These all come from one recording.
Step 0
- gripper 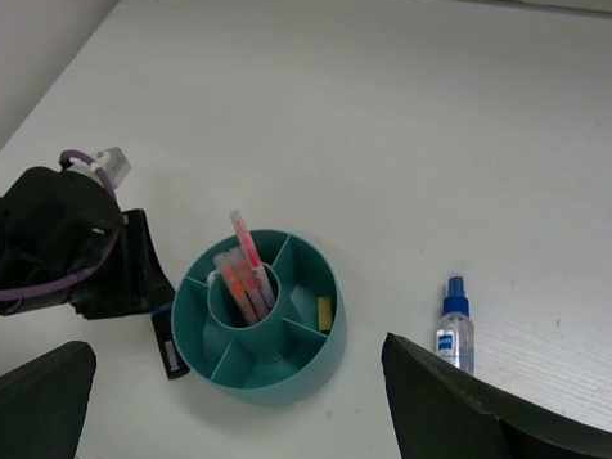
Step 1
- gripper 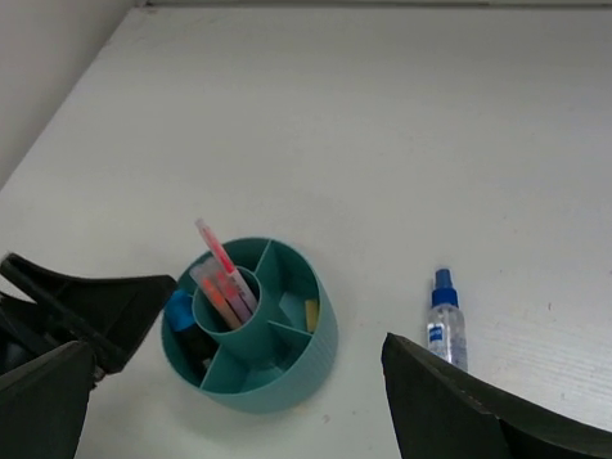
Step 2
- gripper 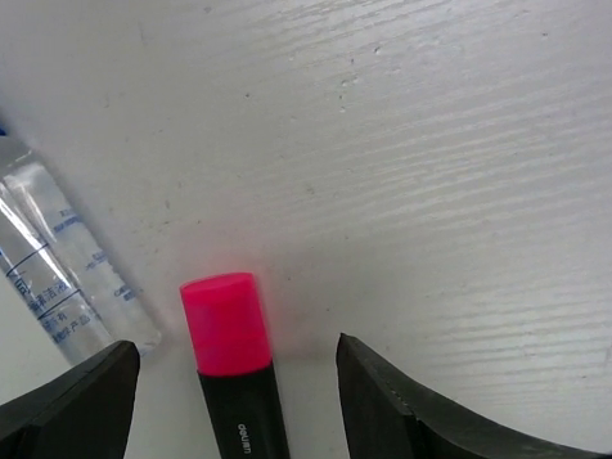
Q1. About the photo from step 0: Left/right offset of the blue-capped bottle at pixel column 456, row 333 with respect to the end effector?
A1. Something like 7.2 inches right.

